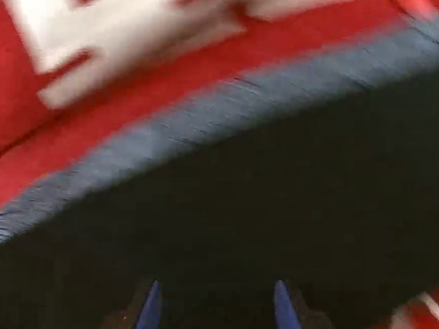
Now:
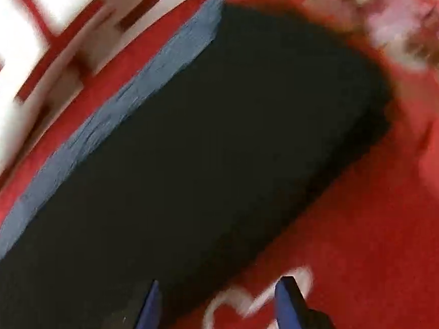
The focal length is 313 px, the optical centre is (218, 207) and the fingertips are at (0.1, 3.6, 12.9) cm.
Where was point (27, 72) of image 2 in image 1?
out of view
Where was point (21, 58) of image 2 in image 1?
out of view
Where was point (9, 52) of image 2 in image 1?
out of view
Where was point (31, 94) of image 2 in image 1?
[193, 5]
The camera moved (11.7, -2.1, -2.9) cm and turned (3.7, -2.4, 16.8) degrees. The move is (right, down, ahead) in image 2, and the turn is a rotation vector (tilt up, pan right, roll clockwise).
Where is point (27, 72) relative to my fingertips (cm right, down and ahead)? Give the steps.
In image 1: out of view, so can't triangulate
Estimated depth ~ 21.5 cm
Right of the camera ~ -16.7 cm
Down from the camera ~ -11.7 cm
From the fingertips = (right, down, depth) - fingertips = (-16.7, -11.7, 21.5) - (0.1, 3.6, 12.9) = (-16.8, -15.3, 8.6) cm
Would closing now pinch that exact spot? no
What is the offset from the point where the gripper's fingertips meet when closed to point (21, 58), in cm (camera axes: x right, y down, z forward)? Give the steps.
In image 1: out of view, so can't triangulate
Estimated depth ~ 20.7 cm
Right of the camera ~ -17.0 cm
Down from the camera ~ -12.9 cm
From the fingertips = (right, down, depth) - fingertips = (-17.0, -12.9, 20.7) - (0.1, 3.6, 12.9) = (-17.1, -16.5, 7.8) cm
Would closing now pinch that exact spot? no
